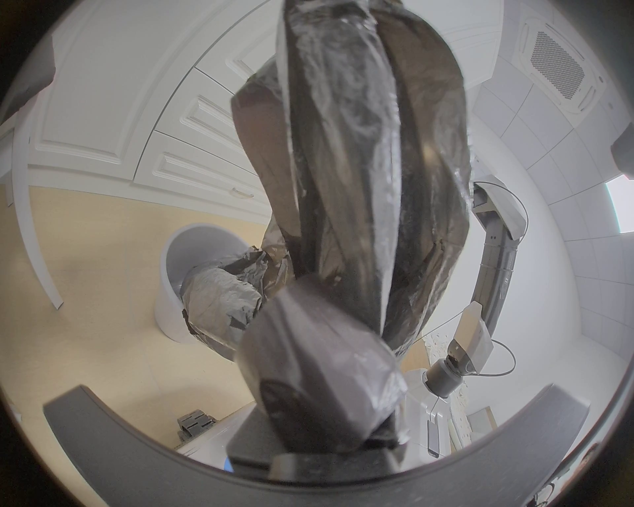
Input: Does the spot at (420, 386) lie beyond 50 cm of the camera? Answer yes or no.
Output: no
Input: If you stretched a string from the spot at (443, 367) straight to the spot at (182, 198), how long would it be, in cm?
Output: That's roughly 93.4 cm.
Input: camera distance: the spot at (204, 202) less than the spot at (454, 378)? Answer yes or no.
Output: no
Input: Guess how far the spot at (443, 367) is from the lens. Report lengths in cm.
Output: 28.8 cm, roughly.
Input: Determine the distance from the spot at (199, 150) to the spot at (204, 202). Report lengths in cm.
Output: Looks like 23.7 cm.
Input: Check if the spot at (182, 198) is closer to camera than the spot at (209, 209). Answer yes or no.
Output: yes
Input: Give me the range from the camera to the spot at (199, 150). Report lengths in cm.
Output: Looks like 40.0 cm.
